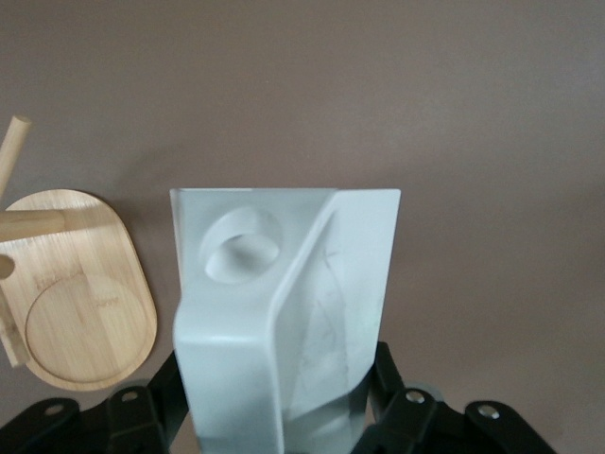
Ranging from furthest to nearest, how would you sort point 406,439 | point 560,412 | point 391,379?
point 560,412 > point 391,379 > point 406,439

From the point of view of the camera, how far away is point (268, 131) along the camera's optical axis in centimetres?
44.0

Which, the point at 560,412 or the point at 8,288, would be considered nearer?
the point at 8,288

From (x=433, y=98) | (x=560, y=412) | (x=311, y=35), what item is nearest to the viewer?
(x=311, y=35)

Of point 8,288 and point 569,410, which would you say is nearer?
point 8,288

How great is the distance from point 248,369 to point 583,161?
2.196ft

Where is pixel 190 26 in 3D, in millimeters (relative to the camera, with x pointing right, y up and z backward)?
(-129, 230, -409)

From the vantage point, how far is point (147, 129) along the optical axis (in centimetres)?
40.5

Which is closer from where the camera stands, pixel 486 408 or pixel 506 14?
pixel 486 408

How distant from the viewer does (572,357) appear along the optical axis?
0.586m

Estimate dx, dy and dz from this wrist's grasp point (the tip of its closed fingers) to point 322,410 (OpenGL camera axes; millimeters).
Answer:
(17, -6, 25)

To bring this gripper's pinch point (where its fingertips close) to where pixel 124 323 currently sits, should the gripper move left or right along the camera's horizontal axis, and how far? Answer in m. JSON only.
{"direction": "left", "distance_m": 0.188}

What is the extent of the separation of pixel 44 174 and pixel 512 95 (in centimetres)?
60.7

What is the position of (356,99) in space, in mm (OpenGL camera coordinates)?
(65, 167, -466)

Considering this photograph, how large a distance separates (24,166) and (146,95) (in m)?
0.145

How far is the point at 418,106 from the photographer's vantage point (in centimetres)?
48.9

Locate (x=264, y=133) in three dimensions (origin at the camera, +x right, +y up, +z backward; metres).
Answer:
(-0.049, 0.116, -0.439)

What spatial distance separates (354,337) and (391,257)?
0.368 m

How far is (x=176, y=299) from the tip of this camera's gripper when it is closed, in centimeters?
29.7

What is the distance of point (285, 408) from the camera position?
129 mm

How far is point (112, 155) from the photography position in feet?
1.305

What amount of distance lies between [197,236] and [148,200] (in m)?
0.334

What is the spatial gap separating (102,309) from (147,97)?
0.776ft

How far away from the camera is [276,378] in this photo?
0.095m

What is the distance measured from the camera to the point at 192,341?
8.9 cm

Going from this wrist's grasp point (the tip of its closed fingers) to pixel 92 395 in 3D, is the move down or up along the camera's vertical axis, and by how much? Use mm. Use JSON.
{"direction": "down", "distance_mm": 124}

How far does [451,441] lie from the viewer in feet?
0.335
